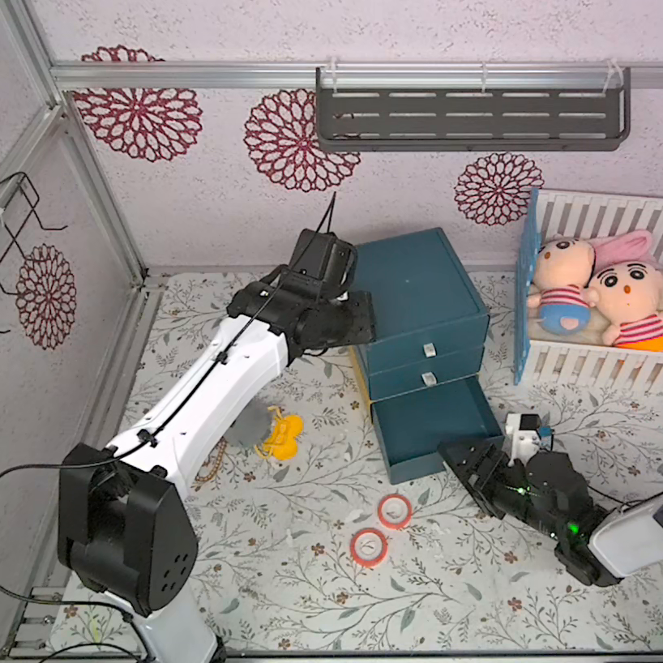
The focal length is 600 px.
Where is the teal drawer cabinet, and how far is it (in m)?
(420, 375), 0.940 m
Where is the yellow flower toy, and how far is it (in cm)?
(283, 443), 98.9 cm
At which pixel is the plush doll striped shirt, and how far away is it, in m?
(628, 295), 0.998 m
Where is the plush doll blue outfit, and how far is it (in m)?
(563, 267), 1.046 m
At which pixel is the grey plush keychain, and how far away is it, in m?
(252, 428), 0.945 m
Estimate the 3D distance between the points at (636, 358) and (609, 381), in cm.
7.1
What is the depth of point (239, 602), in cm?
83.5
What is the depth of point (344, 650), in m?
0.80
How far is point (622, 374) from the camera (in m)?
1.02
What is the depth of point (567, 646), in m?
0.80
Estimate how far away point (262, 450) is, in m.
0.98
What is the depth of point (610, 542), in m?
0.66
